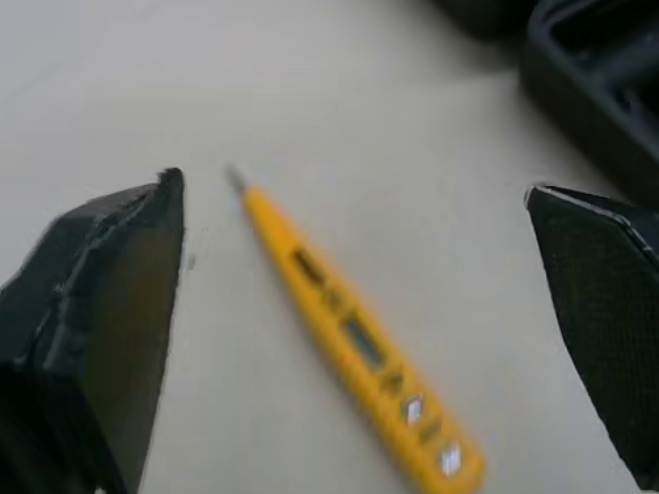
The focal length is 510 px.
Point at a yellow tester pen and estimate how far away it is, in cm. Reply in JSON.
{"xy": [431, 448], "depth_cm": 13.0}
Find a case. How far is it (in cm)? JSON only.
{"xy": [603, 79], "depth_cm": 16.9}
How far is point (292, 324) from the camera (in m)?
0.157
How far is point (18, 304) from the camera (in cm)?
5.8
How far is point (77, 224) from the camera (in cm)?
6.9
